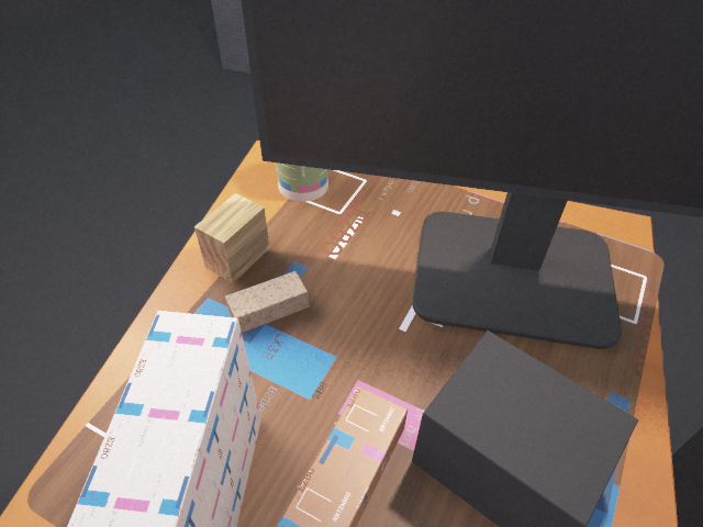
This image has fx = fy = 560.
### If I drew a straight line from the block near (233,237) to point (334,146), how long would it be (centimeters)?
15 cm

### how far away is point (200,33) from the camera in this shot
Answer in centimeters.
231 cm

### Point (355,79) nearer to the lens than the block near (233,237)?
yep

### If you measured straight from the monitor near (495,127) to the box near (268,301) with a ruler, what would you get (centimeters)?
28 cm

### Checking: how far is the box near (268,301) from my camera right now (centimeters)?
58 cm

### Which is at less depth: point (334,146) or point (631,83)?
point (631,83)

